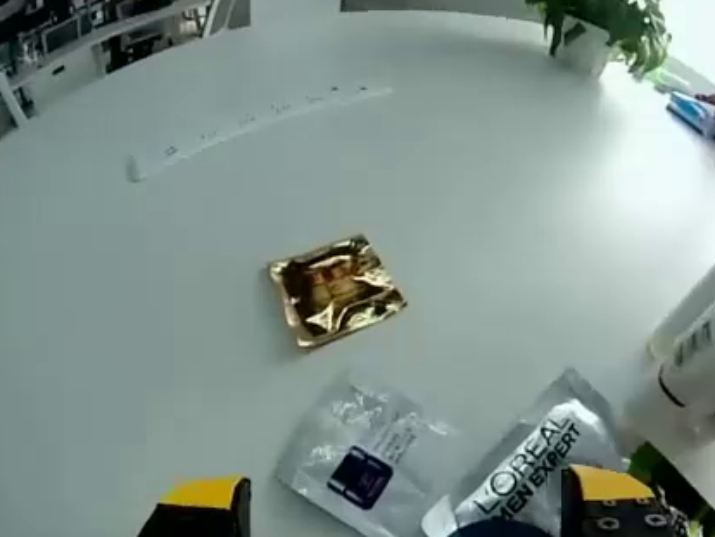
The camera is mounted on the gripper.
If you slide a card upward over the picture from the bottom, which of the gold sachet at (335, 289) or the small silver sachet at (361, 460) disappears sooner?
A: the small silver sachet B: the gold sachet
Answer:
A
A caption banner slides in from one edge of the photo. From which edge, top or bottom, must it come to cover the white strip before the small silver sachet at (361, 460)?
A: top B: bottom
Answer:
A
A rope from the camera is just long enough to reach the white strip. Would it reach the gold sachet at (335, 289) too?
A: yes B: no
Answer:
A
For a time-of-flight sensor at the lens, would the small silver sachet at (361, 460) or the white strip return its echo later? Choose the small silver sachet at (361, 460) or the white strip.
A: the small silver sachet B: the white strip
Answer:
B
